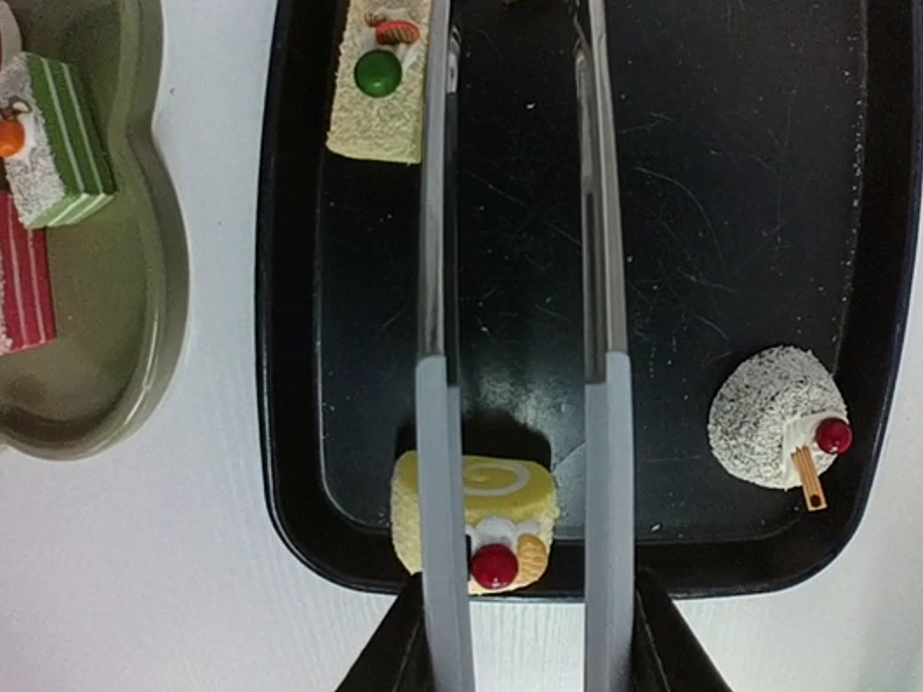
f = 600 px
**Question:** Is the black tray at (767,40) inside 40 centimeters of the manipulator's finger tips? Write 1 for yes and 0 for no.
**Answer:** 1

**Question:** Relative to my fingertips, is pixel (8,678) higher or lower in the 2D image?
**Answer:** lower

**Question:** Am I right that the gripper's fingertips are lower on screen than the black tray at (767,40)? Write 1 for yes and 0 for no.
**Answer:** 1

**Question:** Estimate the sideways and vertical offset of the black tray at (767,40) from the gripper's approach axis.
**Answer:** right by 9.3 centimeters, then up by 8.5 centimeters

